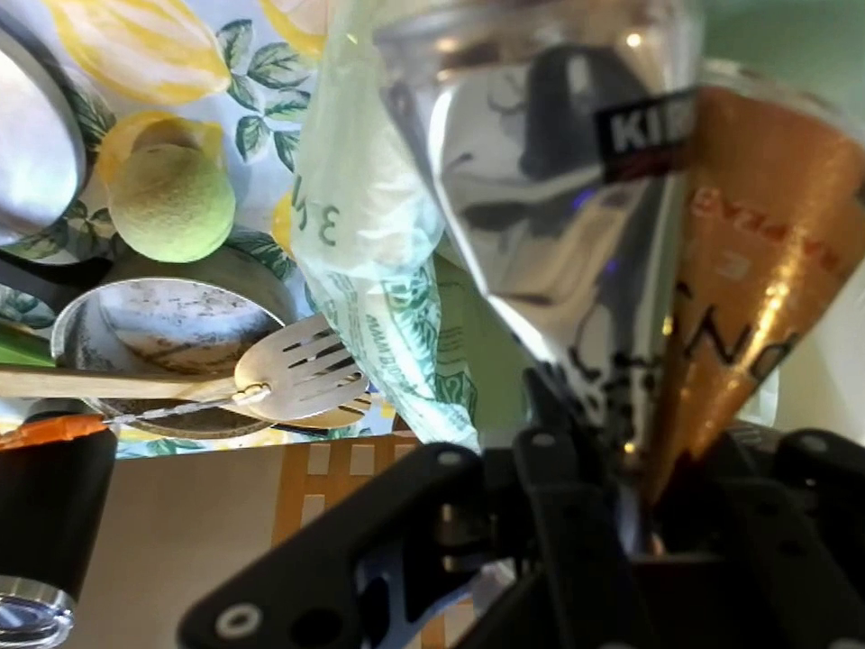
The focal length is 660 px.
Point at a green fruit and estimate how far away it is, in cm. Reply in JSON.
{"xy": [172, 195], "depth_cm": 35.7}
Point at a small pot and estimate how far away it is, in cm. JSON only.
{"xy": [156, 316], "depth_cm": 48.8}
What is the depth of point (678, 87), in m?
0.115
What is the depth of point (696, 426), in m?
0.121
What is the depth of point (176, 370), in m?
0.531
